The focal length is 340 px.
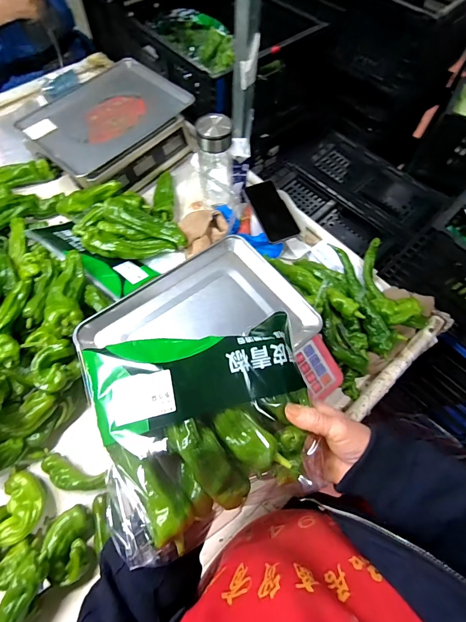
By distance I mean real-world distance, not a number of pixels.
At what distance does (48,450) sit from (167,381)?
1.187 ft

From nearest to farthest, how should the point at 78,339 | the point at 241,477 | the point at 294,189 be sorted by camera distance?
the point at 241,477 → the point at 78,339 → the point at 294,189

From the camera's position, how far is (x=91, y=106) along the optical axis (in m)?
0.755

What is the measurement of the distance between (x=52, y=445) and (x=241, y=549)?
0.380 meters

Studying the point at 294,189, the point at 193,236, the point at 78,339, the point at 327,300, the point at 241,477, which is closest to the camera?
the point at 241,477

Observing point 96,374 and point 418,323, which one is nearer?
point 96,374

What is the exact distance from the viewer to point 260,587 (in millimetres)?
255

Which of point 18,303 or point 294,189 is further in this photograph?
point 294,189

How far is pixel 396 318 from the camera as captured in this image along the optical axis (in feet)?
1.935

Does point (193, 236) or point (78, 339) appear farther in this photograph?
point (193, 236)

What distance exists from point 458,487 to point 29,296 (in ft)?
2.082

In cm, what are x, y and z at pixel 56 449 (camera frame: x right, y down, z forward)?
(-28.9, 22.6, 55.3)

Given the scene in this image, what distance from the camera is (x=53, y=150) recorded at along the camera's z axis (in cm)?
68.7

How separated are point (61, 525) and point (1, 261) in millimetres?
443

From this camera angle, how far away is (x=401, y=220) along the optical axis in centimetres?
89.2

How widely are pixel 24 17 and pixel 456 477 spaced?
1.208 meters

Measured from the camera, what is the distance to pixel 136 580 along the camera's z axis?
0.308m

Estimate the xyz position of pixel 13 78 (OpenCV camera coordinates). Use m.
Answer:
(-0.639, -0.679, 0.982)

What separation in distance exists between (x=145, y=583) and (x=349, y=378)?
42.3cm

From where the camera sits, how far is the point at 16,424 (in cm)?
52.1

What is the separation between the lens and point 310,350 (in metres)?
0.560

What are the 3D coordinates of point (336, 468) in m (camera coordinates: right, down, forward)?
(0.111, 0.168, 0.363)

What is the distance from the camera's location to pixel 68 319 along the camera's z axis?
51.5 centimetres
